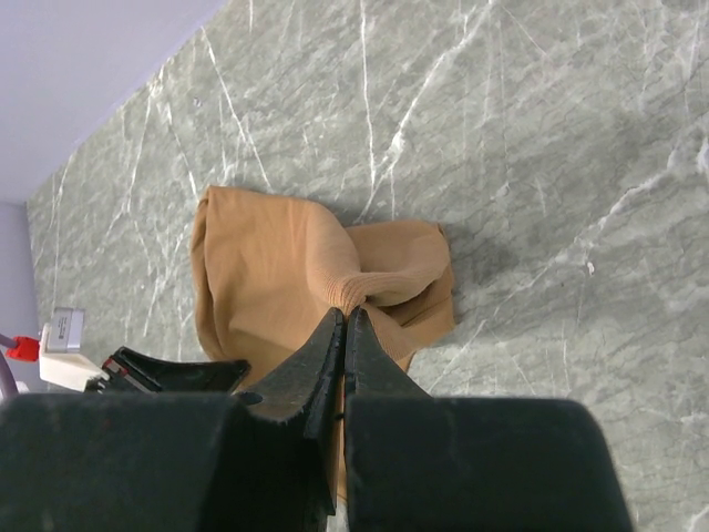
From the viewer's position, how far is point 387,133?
386 mm

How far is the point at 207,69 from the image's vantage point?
52.5 centimetres

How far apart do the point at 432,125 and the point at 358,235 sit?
0.363ft

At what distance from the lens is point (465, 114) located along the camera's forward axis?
13.68 inches

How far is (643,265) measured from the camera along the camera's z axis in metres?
0.279

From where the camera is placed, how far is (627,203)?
0.285 metres

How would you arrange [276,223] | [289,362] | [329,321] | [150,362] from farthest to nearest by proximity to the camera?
[276,223]
[150,362]
[329,321]
[289,362]

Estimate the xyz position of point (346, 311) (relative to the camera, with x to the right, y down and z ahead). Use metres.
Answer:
(-0.006, 0.016, 0.150)

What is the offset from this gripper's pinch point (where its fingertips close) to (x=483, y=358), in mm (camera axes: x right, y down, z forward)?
(97, 54, 183)

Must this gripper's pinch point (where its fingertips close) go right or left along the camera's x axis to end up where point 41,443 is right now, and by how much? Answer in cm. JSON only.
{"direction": "left", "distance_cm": 1.8}

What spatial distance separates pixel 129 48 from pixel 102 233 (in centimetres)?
26.5

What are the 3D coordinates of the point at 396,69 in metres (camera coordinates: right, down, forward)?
(0.029, -0.172, 0.383)

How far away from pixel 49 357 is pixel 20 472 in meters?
0.389

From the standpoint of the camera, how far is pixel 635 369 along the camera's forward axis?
0.279 m

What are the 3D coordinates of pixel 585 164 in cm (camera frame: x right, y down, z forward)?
(15.4, -6.9, 29.9)

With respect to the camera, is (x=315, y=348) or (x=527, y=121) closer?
(x=315, y=348)

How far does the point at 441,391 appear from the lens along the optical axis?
13.77 inches

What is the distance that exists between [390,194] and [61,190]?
634 mm

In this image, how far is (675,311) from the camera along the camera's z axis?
269 mm

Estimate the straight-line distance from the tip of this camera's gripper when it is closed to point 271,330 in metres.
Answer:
0.305

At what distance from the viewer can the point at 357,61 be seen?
0.406 m

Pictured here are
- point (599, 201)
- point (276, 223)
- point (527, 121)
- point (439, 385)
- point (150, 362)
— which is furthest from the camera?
point (276, 223)

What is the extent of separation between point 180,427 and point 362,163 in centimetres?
38.1

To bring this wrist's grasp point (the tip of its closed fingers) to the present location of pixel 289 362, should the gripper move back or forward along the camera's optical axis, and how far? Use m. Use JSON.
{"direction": "back", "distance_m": 0.054}

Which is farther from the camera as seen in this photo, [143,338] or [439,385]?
[143,338]

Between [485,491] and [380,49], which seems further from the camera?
[380,49]

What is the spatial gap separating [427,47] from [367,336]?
0.331m
